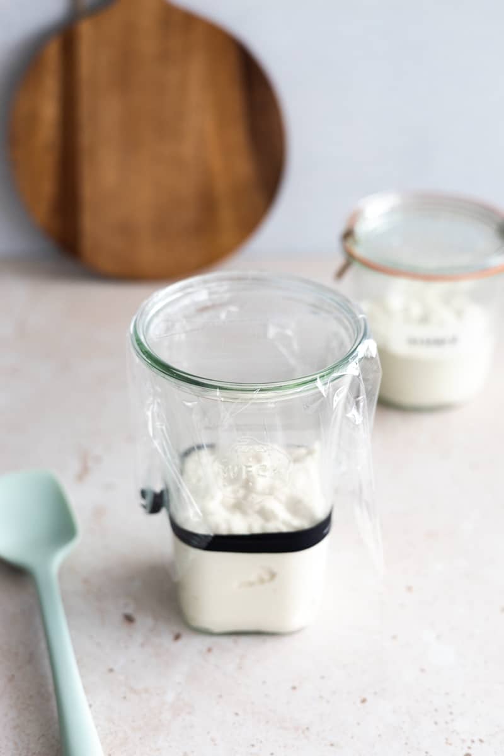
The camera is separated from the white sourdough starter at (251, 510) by 23 inches.
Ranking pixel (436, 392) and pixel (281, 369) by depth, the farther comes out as pixel (436, 392).
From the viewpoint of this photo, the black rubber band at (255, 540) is 23 inches away.
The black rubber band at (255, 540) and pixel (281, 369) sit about 4 inches from each other.
